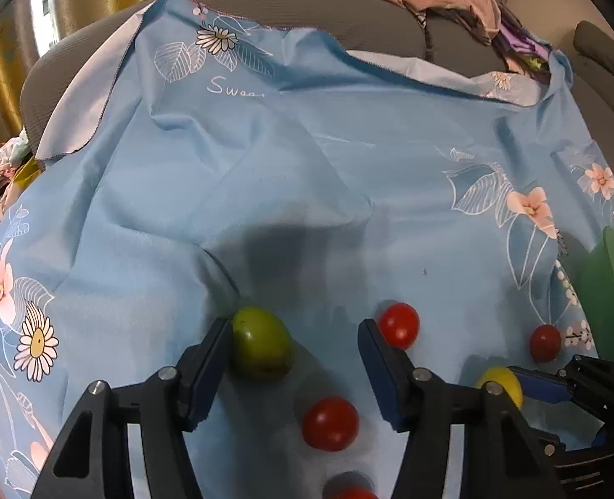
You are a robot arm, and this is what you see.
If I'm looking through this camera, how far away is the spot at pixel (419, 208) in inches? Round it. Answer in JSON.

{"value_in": 7}

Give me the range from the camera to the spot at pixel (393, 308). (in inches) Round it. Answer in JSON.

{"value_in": 6}

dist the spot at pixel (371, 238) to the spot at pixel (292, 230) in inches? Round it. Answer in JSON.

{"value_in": 2}

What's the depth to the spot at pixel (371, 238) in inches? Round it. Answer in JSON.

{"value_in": 7}

